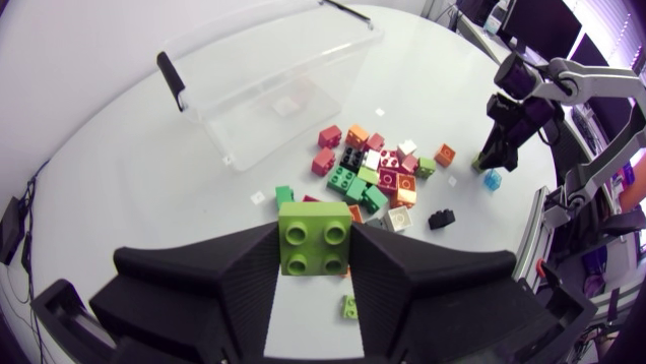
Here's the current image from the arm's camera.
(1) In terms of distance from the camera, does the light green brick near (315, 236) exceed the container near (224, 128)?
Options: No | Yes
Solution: No
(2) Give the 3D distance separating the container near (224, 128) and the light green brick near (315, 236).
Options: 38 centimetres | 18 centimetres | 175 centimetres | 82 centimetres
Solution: 18 centimetres
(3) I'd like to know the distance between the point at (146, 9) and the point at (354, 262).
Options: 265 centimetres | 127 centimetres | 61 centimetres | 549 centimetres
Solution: 61 centimetres
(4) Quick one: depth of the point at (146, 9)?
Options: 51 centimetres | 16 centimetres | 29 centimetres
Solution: 29 centimetres
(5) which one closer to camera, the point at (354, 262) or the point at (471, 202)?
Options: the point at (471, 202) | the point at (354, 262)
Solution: the point at (354, 262)
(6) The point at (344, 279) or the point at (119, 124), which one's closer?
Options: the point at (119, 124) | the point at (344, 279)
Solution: the point at (344, 279)
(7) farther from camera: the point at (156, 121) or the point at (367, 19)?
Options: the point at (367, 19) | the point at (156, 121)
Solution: the point at (156, 121)
